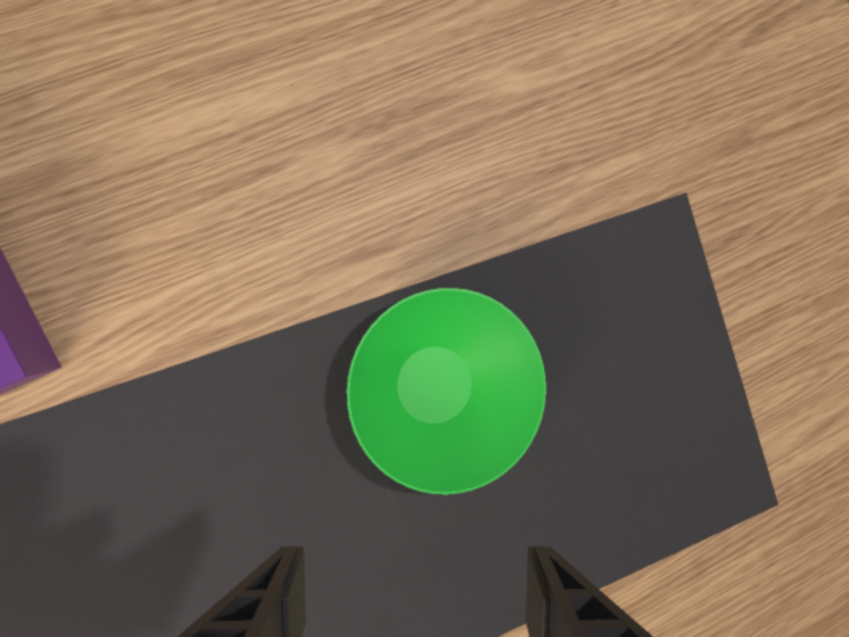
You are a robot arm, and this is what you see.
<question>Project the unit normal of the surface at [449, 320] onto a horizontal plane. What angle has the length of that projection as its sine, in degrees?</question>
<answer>Around 45°.</answer>
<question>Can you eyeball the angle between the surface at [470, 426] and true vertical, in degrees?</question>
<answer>Around 46°.</answer>
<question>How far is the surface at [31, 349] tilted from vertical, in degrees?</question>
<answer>Around 0°.</answer>
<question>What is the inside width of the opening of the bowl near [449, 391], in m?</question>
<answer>Around 0.12m.</answer>
